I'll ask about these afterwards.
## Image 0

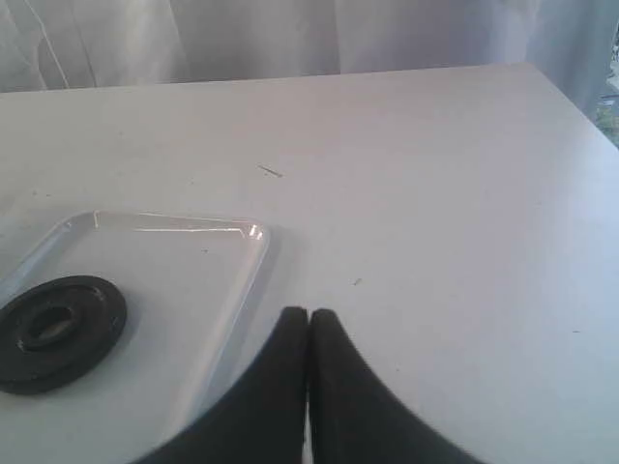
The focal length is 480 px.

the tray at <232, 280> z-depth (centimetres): 36
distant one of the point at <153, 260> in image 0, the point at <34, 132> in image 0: point at <34, 132> in image 0
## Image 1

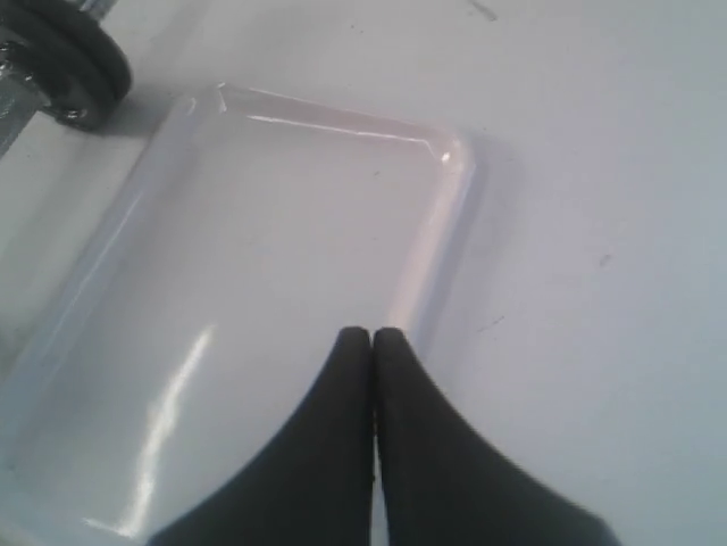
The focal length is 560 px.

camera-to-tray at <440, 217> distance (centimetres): 31
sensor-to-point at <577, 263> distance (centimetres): 29
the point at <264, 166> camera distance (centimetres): 34
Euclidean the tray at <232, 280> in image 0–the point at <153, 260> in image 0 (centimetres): 7
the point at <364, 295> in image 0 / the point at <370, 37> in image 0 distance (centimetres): 48
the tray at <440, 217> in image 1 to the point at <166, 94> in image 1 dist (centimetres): 21
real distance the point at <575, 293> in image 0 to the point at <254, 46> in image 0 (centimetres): 57
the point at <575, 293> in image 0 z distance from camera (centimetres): 32
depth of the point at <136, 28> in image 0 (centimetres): 72
